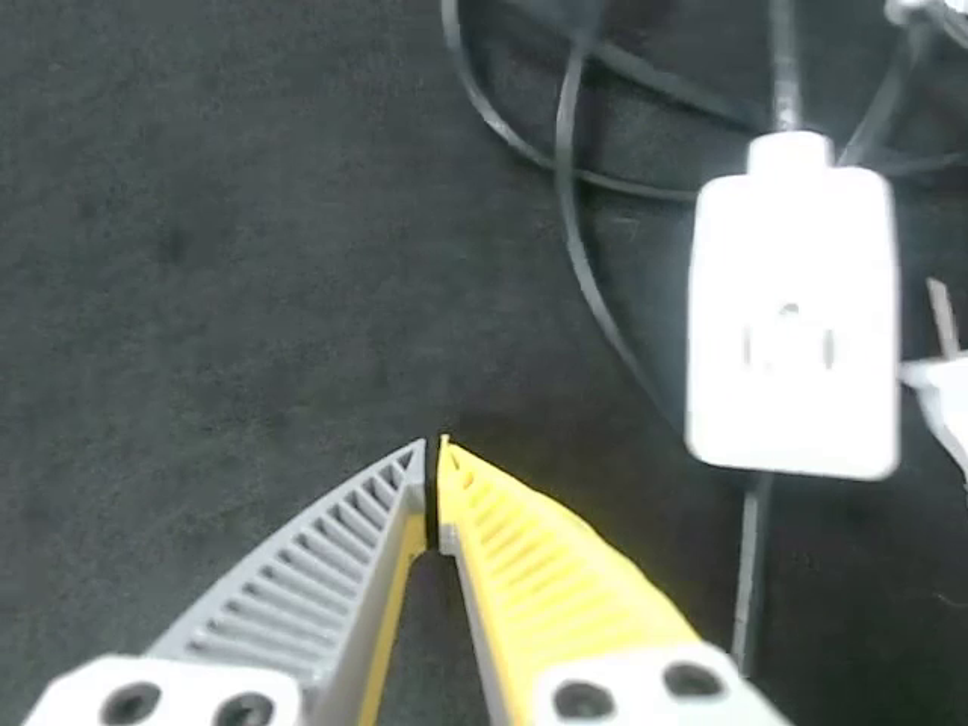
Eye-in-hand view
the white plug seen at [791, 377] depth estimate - 11 centimetres.
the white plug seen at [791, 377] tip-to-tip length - 6 centimetres.
